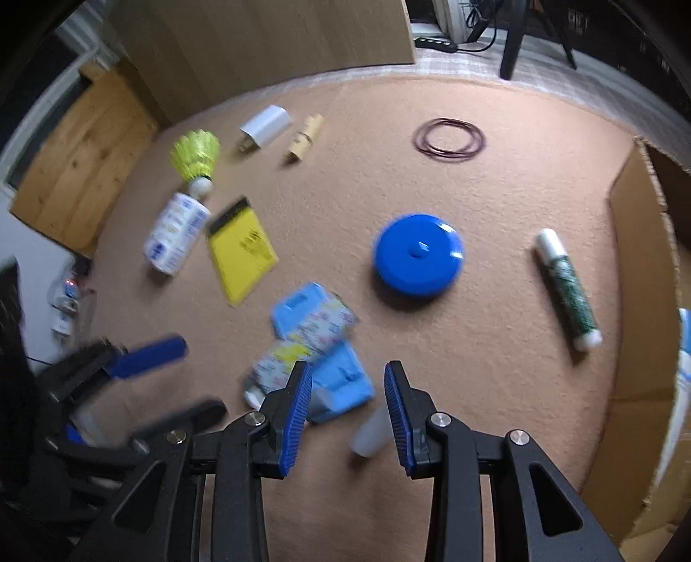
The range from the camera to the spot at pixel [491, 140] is six inches.
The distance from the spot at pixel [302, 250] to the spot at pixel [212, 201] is six inches.
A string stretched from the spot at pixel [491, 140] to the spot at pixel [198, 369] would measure twelve inches.
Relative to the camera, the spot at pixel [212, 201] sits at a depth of nine inches.
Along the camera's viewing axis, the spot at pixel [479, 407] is five inches out.
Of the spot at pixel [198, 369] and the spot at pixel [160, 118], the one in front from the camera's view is the spot at pixel [198, 369].
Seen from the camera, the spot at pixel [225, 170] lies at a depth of ten inches.
